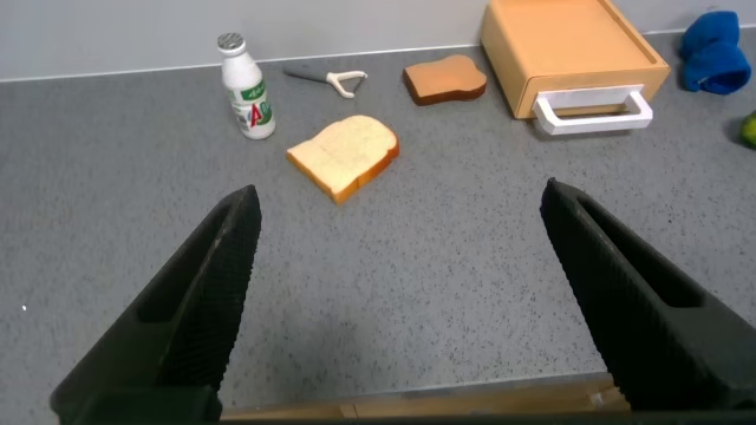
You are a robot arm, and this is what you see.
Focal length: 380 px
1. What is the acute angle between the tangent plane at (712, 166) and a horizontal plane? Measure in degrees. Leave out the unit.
0
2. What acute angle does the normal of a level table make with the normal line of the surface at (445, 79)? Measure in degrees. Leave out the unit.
0
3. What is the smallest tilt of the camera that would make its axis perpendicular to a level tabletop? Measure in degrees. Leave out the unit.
36
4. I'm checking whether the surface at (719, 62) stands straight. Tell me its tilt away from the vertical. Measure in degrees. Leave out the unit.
59
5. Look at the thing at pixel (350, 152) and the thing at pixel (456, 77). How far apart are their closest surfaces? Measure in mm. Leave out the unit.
76
